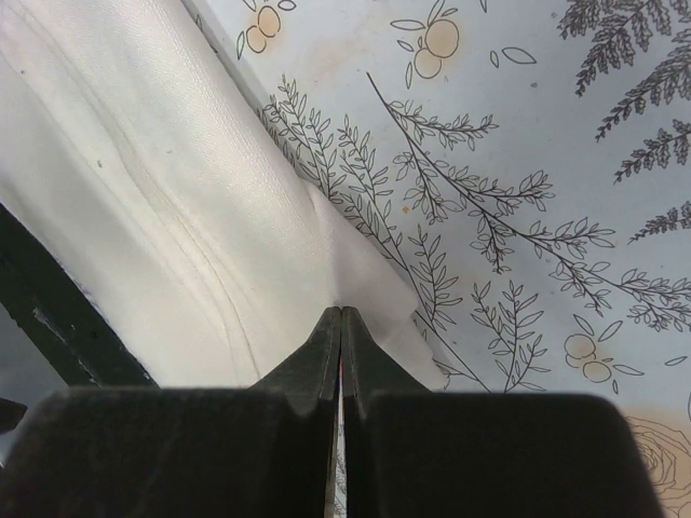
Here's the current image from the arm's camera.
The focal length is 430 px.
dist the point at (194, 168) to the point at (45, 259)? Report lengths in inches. I get 7.5 in.
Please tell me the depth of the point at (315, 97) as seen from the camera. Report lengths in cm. That's 14.6 cm.
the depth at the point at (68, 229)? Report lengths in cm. About 24.9 cm.
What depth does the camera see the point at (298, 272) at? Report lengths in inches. The point at (298, 272) sits about 6.6 in away.
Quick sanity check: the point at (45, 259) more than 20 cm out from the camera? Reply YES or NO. YES
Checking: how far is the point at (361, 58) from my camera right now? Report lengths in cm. Looks like 13.3 cm.
